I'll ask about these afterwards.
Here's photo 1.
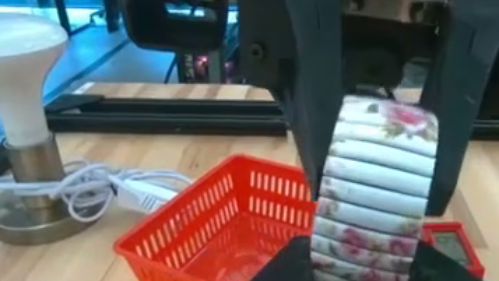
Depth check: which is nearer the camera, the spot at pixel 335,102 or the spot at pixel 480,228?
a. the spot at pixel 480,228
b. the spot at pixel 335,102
b. the spot at pixel 335,102
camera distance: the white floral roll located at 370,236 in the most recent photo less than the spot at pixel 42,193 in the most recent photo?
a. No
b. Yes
b. Yes
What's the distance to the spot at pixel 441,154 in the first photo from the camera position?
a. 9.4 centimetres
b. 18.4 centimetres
a. 9.4 centimetres
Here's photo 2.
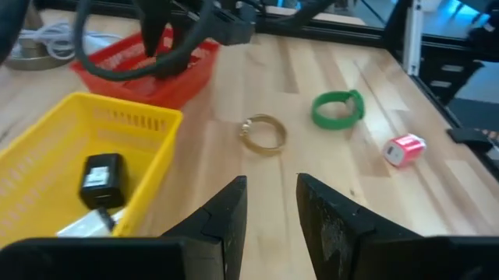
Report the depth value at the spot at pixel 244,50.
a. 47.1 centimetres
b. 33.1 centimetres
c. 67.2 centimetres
a. 47.1 centimetres
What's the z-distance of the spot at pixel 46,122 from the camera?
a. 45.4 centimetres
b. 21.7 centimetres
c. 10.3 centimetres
b. 21.7 centimetres
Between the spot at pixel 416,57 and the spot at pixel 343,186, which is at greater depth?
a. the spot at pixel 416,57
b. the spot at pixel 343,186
a. the spot at pixel 416,57
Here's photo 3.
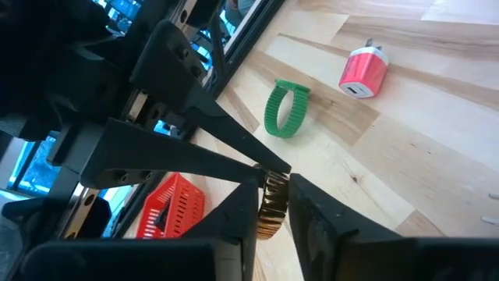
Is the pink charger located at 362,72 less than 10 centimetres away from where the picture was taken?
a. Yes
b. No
b. No
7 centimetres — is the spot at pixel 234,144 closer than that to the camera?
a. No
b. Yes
a. No
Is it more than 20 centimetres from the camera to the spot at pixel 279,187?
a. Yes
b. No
b. No
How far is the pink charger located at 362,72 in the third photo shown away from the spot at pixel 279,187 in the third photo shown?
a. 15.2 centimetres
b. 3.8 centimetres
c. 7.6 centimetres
a. 15.2 centimetres
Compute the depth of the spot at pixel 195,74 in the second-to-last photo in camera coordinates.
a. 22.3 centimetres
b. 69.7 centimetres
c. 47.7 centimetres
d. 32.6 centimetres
d. 32.6 centimetres
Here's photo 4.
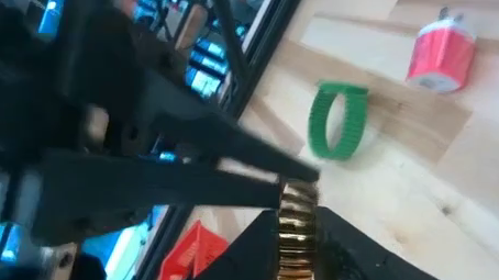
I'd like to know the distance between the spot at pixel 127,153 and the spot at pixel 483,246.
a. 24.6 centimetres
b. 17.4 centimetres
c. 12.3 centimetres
b. 17.4 centimetres
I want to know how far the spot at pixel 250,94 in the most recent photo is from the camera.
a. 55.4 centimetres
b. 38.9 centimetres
a. 55.4 centimetres
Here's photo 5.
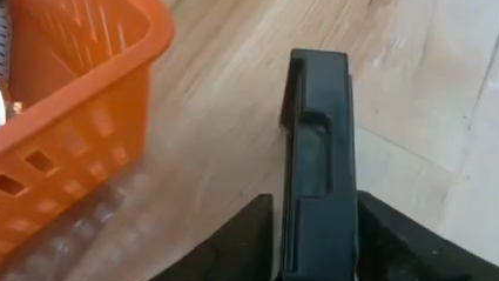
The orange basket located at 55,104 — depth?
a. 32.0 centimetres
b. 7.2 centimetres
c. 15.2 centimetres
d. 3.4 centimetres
b. 7.2 centimetres
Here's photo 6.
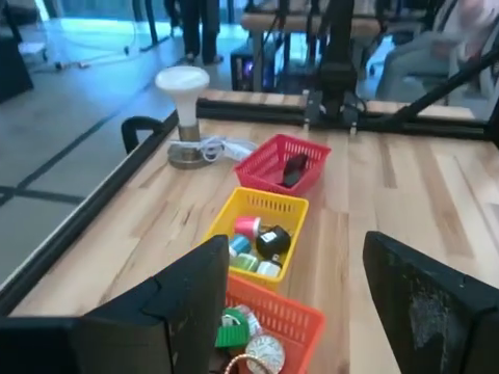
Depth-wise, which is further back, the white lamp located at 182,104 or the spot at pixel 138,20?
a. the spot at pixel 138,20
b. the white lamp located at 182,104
a. the spot at pixel 138,20
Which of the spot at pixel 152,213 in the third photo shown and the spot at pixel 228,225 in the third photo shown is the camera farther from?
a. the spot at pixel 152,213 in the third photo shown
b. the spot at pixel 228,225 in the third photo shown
a. the spot at pixel 152,213 in the third photo shown
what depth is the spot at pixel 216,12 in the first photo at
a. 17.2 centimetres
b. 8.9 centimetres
a. 17.2 centimetres
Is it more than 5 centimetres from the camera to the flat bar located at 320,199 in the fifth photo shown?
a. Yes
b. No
a. Yes
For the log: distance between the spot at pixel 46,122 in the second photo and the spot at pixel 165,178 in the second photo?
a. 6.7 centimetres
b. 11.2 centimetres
b. 11.2 centimetres
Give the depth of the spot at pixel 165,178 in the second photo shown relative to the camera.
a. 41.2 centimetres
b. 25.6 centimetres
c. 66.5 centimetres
b. 25.6 centimetres
